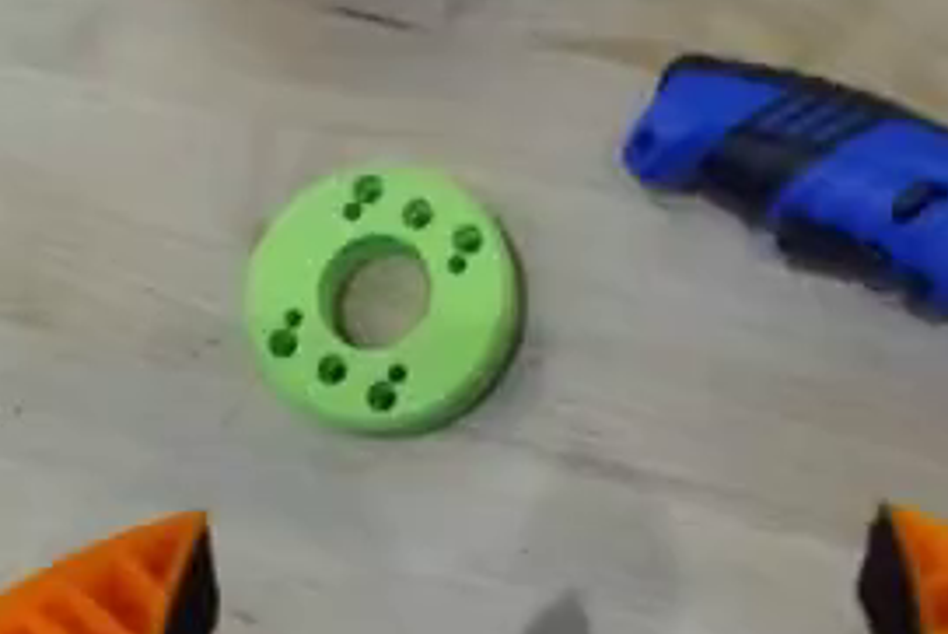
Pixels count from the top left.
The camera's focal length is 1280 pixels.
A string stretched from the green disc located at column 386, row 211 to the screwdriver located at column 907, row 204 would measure 16 centimetres.
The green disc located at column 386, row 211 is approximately 9 centimetres in width.
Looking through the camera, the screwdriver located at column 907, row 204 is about 37 centimetres away.
